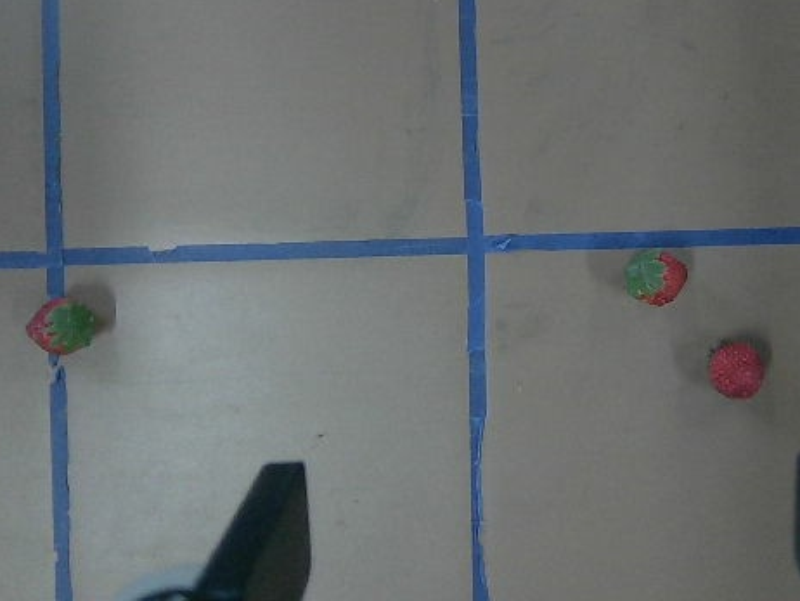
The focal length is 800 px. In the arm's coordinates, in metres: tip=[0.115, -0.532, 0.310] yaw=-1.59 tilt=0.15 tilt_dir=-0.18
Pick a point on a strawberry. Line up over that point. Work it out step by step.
Strawberry: at (653, 272)
Spot straight below the gripper: (500, 312)
Offset right in the picture ~ 0.084 m
Offset up in the picture ~ 0.023 m
Picture right, in the arm's axes = (cos(yaw), sin(yaw)) = (cos(-1.59), sin(-1.59)) = (-0.019, -1.000)
Picture up, in the arm's axes = (-sin(yaw), cos(yaw)) = (1.000, -0.019)
Move = offset right * picture right + offset up * picture up = 0.084 * (-0.019, -1.000) + 0.023 * (1.000, -0.019) = (0.021, -0.084) m
Goal = tip + move = (0.115, -0.532) + (0.021, -0.084) = (0.136, -0.616) m
Length of the move = sqrt(0.021**2 + (-0.084)**2) = 0.087 m
Lined up before moving (within 0.02 m)? 0.087 >= 0.02, so no
